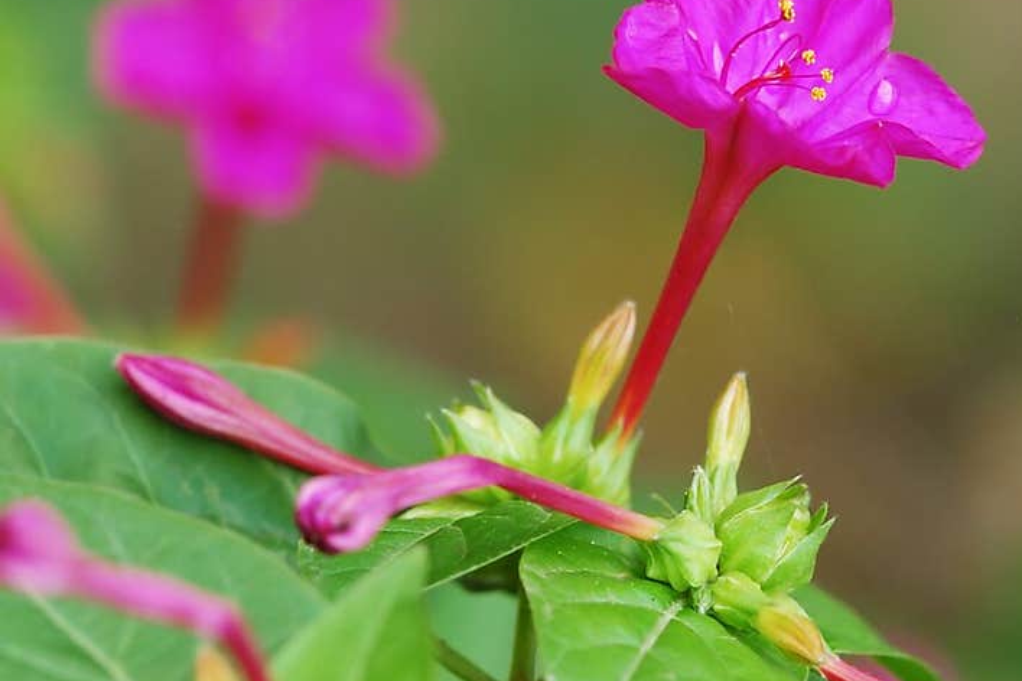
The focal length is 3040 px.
The trumpet-shaped flower tube at x=767, y=87 lies at roughly 24.3 centimetres from the camera.
The elongated pink bud at x=429, y=484 lies at roughly 22.4 centimetres from the camera.
In this image, the depth of the spot at x=326, y=515 is roughly 21.8 centimetres.
The z-distance from the camera to the spot at x=837, y=42 is 24.3 centimetres.
Relative to the camera, the spot at x=749, y=81 sits at a depth of 24.2 centimetres.
